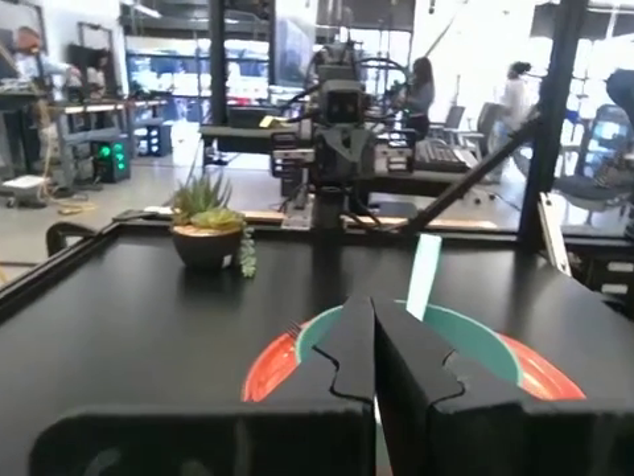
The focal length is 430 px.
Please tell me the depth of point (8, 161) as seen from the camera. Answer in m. Around 3.949 m.
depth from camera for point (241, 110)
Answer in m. Around 1.177 m.
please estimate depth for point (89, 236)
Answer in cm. Around 67.1 cm.
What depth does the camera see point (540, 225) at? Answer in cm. Around 72.7 cm.
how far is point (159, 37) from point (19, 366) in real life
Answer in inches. Around 201.7 in.
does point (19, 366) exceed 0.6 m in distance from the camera No.
